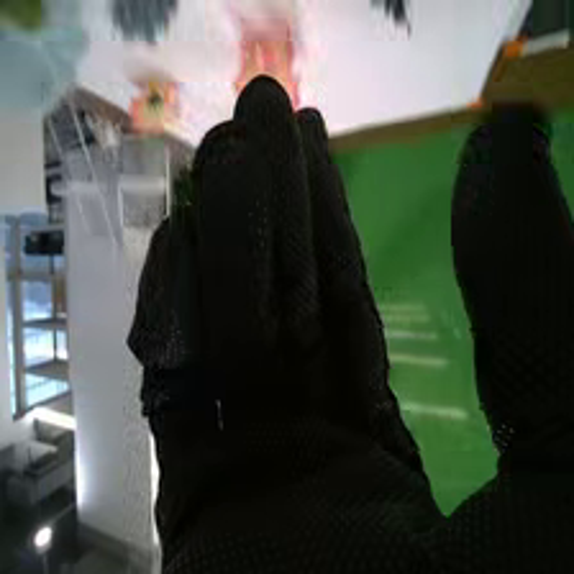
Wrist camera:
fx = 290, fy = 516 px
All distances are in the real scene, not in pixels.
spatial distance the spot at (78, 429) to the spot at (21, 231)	6 ft.
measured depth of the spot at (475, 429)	4 ft.
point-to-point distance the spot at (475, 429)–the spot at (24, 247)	16 ft.
